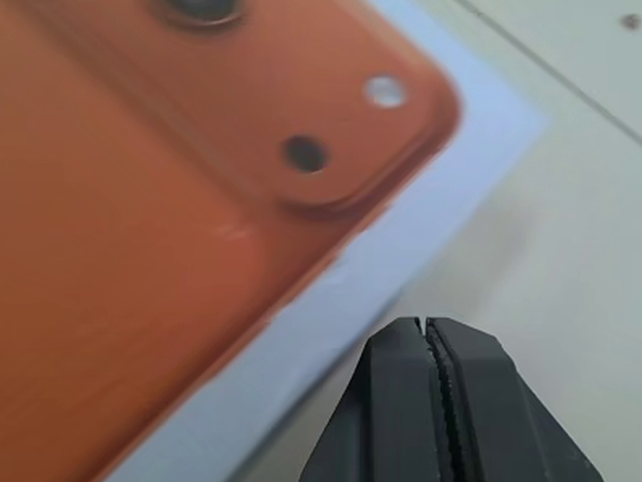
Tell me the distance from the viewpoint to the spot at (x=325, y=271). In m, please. 0.092 meters.
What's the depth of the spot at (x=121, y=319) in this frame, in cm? 8.6 centimeters.
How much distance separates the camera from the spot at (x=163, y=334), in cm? 8.5 centimeters.
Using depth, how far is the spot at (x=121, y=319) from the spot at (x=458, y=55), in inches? 3.1 inches.
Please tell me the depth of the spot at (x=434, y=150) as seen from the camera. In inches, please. 4.2 inches.
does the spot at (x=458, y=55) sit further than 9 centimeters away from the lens Yes.
